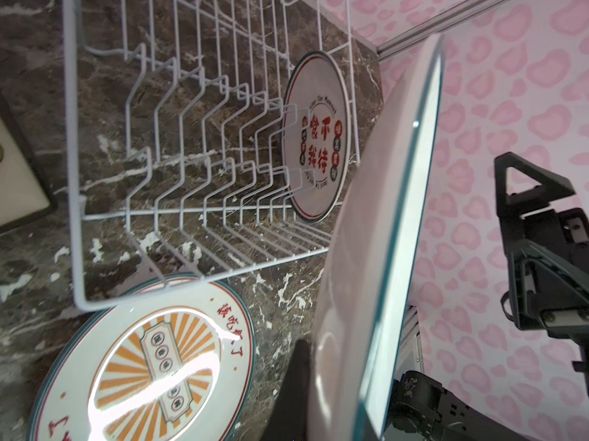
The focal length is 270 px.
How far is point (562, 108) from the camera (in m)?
0.585
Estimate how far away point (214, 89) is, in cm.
35.9
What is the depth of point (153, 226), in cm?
27.4
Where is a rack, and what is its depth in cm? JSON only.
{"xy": [206, 46], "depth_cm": 35.5}
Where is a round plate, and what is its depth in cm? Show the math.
Location: (150, 375)
Edge pixels: (55, 361), (252, 361)
Span in pixels = 252 - 55 = 197 px
Actual span ≈ 19.4 cm
Distance from the camera = focal length · actual span / span in pixels = 270 · 19.4 / 197 = 26.6 cm
